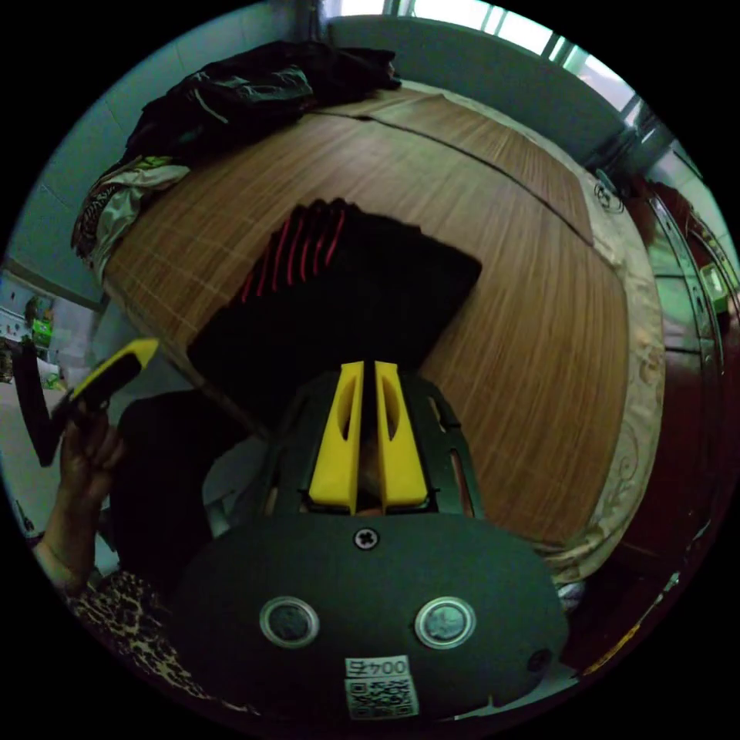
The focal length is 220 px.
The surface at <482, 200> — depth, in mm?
286mm
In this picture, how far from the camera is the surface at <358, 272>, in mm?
232mm
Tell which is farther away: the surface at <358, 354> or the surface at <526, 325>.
The surface at <526, 325>
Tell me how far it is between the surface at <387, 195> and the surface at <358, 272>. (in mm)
181mm
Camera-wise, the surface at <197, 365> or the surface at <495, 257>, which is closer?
The surface at <197, 365>
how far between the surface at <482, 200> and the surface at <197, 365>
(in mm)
523mm
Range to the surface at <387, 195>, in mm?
274mm
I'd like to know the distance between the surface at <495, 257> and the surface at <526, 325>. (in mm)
115mm
